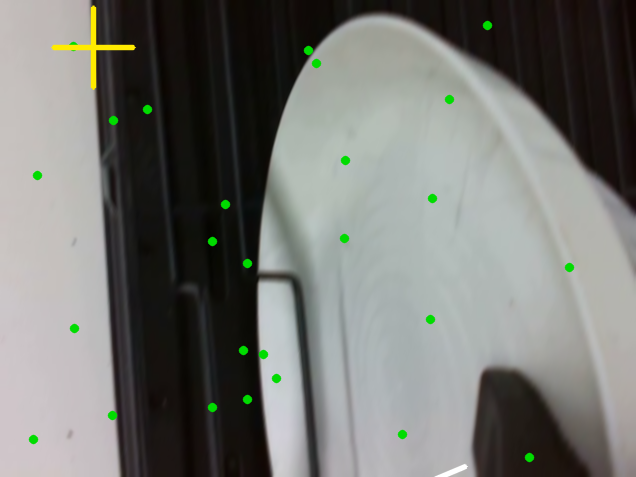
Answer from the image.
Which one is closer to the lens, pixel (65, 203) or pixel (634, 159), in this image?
pixel (65, 203)
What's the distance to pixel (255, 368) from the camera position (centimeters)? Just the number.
25.5
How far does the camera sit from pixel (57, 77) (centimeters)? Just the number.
26.2
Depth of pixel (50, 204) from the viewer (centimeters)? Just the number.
25.8
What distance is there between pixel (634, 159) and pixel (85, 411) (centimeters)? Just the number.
30.8
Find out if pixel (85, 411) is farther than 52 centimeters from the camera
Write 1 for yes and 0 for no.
0
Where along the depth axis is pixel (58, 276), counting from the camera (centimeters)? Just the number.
25.8
